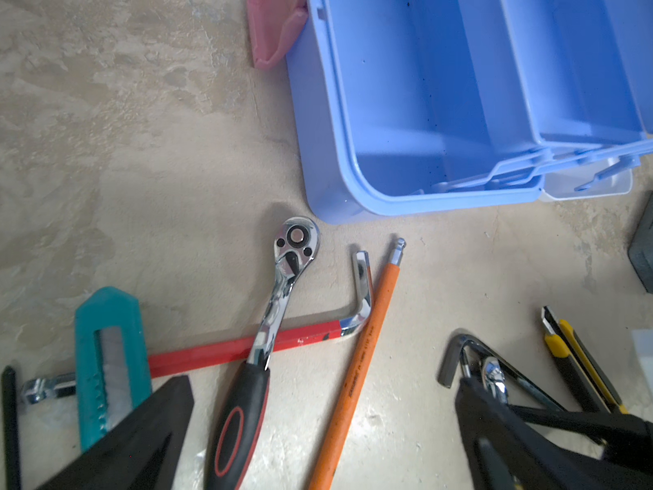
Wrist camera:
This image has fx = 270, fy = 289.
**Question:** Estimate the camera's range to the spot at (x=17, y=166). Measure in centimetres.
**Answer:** 13.3

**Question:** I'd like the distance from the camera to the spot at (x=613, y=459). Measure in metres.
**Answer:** 0.191

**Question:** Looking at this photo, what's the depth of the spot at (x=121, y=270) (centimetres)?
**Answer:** 14.4

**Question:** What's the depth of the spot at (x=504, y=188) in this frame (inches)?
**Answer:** 6.8

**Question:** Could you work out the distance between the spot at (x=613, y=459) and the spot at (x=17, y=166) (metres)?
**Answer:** 0.391

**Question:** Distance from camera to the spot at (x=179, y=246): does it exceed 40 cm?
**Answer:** no

